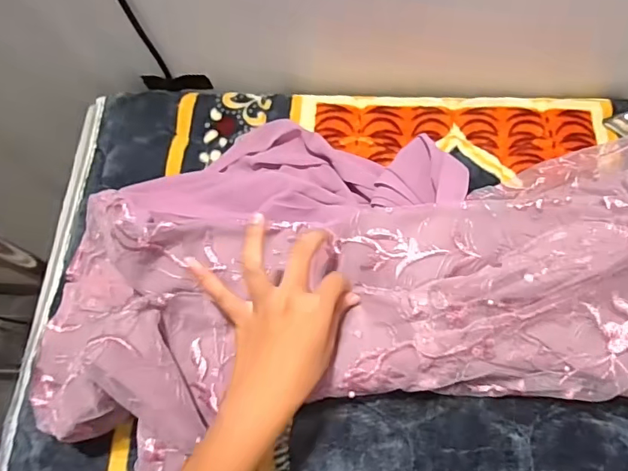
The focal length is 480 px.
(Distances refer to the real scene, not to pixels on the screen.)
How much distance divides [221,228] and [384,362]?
189 mm

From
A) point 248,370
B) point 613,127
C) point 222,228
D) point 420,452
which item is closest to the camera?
point 248,370

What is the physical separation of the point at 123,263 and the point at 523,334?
33.8 cm

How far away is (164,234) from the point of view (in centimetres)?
43.0

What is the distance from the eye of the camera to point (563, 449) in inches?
14.83

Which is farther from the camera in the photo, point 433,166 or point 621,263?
point 433,166

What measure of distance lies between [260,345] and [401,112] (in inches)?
12.62

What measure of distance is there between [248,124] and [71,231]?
20.7cm

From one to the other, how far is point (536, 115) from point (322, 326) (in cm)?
35.5

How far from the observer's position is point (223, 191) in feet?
1.653

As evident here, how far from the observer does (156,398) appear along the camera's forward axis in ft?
1.192

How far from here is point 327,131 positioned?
53.7 centimetres

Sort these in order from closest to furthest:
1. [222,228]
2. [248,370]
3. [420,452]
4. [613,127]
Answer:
1. [248,370]
2. [420,452]
3. [222,228]
4. [613,127]

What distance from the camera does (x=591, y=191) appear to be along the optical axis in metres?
0.427

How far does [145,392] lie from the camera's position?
1.180 feet

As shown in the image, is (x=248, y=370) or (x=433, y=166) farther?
(x=433, y=166)

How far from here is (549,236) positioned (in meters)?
0.383

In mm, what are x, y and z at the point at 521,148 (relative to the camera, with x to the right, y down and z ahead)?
(228, -97, 500)

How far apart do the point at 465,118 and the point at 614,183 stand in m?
0.175

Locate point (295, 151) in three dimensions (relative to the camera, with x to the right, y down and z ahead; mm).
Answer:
(-16, -88, 519)

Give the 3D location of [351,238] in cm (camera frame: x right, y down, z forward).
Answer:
(3.5, 0.3, 43.1)

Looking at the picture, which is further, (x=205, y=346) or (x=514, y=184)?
(x=514, y=184)

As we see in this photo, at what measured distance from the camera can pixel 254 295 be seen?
36.3 cm
